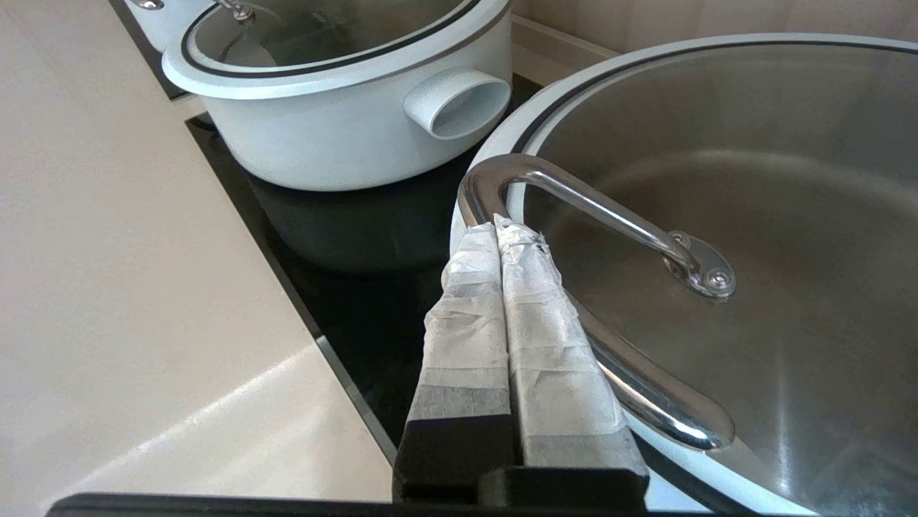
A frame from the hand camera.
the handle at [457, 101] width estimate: 5.1 cm
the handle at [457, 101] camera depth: 34.8 cm
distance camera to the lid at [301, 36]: 46.3 cm
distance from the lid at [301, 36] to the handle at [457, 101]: 22.1 cm
